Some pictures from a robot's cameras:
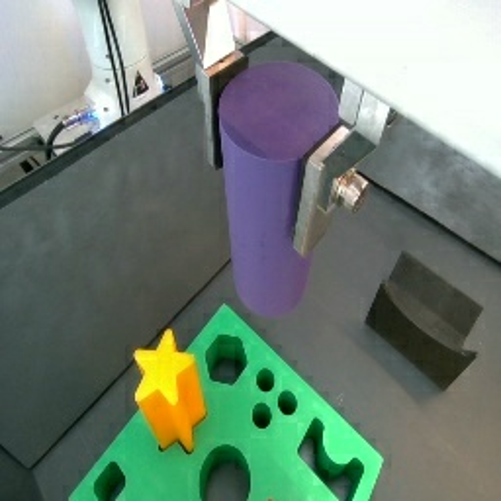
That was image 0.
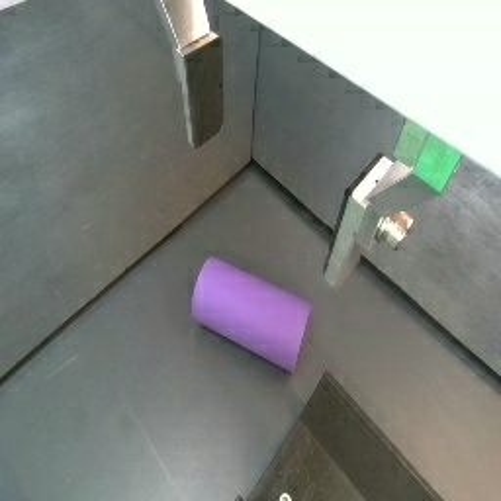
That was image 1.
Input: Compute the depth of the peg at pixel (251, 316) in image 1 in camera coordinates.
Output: 0.264 meters
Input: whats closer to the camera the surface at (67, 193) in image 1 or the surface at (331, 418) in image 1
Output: the surface at (331, 418) in image 1
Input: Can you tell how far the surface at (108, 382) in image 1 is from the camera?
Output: 0.283 meters
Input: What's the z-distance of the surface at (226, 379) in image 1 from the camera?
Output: 0.285 meters
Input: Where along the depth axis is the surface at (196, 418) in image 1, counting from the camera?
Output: 0.269 meters
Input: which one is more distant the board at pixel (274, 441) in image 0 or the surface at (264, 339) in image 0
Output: the surface at (264, 339) in image 0
